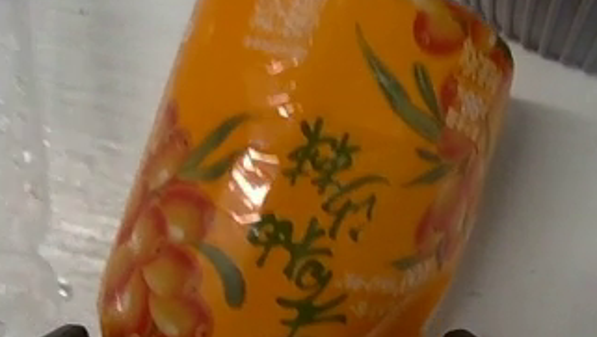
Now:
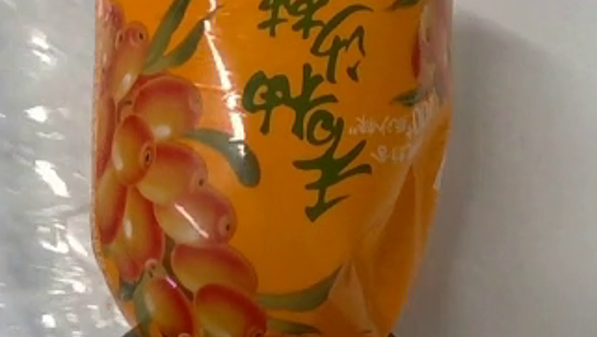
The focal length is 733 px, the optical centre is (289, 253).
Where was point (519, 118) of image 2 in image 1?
hidden
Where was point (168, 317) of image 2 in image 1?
moved
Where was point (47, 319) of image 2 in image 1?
out of view
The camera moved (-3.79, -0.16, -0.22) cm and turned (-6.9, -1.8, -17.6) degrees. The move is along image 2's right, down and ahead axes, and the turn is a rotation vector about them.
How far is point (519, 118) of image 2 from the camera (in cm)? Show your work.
Match in image 1: hidden, so can't triangulate
Depth by eye ~ 17.6 cm
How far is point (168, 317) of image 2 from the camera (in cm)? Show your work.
Match in image 1: it moved, so can't triangulate
Depth by eye ~ 11.1 cm
